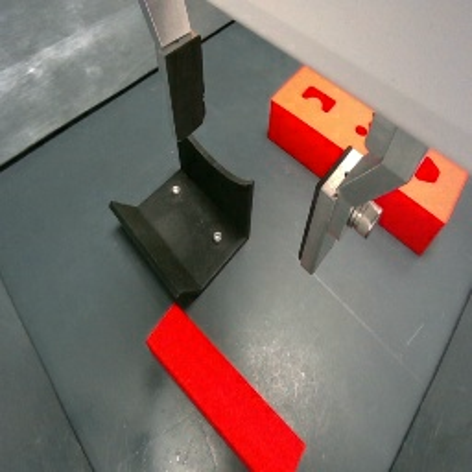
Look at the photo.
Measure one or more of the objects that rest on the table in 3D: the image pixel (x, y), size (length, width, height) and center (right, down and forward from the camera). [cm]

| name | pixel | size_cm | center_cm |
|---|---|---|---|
| black plastic bracket | [190, 227] | [11.8, 10.6, 5.9] | [-6.1, -1.6, 31.8] |

